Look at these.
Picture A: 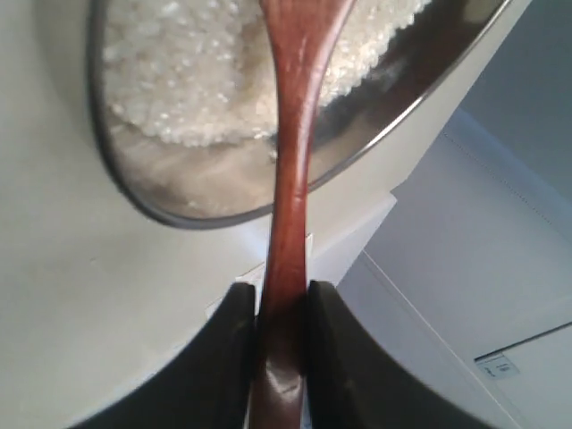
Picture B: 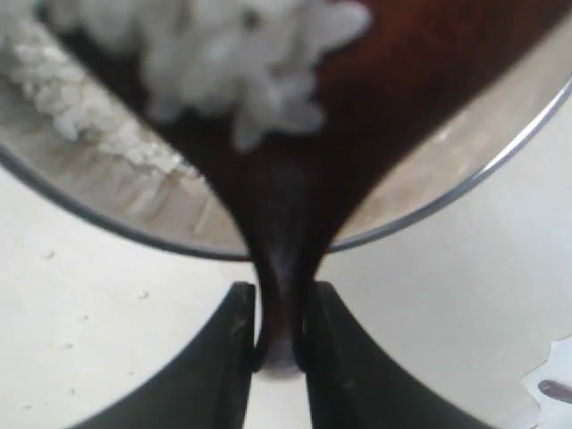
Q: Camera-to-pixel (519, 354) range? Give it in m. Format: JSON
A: {"estimate_m": 0.338}
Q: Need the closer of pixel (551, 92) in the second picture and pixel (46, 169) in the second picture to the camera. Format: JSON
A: {"estimate": "pixel (46, 169) in the second picture"}
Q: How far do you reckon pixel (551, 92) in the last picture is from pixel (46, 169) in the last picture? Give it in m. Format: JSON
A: {"estimate_m": 0.116}
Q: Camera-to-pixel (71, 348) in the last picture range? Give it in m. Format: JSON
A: {"estimate_m": 0.194}
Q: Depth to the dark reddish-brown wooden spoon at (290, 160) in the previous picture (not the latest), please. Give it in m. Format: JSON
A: {"estimate_m": 0.102}
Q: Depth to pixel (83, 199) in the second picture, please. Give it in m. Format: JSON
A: {"estimate_m": 0.084}
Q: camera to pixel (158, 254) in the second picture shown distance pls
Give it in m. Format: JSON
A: {"estimate_m": 0.179}
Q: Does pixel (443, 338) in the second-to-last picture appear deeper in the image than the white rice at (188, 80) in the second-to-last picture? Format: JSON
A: {"estimate": true}
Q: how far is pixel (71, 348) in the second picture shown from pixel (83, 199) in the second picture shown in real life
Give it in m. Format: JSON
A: {"estimate_m": 0.139}
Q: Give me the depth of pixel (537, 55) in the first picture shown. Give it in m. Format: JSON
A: {"estimate_m": 0.681}
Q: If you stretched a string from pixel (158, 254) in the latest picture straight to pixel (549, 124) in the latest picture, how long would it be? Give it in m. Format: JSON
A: {"estimate_m": 0.186}
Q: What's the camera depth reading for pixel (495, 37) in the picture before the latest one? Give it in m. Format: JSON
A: {"estimate_m": 0.403}
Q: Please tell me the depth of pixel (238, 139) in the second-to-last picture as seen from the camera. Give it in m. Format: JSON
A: {"estimate_m": 0.142}
